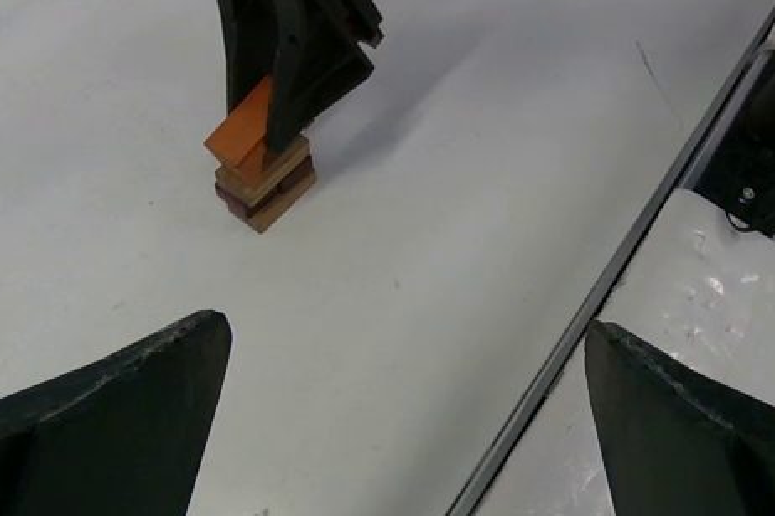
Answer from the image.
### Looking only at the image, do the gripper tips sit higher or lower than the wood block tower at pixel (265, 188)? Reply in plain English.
In the image, the gripper tips appear lower than the wood block tower at pixel (265, 188).

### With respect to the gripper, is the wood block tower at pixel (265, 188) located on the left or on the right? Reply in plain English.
For the wood block tower at pixel (265, 188), it's left.

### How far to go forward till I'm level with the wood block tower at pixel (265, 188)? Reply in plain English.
8.7 in.

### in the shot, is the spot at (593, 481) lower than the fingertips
Yes.

